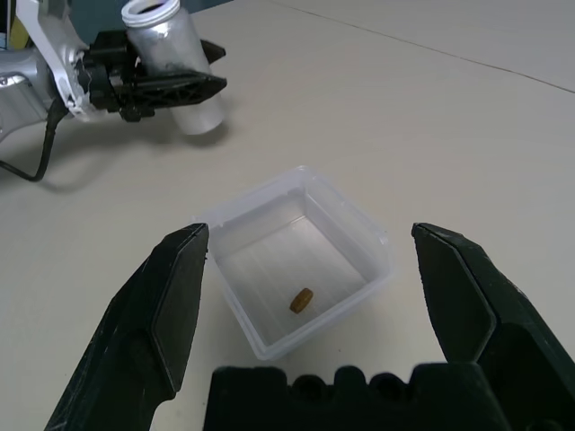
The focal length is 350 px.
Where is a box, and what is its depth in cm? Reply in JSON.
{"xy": [300, 260], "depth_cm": 26.9}
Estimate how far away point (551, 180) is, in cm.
28.6
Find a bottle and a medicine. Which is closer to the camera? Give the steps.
Bottle: pixel (173, 61), depth: about 29.2 cm
Medicine: pixel (300, 301), depth: about 23.6 cm
Depths: 23.6 < 29.2
Answer: medicine
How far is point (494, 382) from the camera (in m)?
0.078
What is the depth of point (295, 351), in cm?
21.5
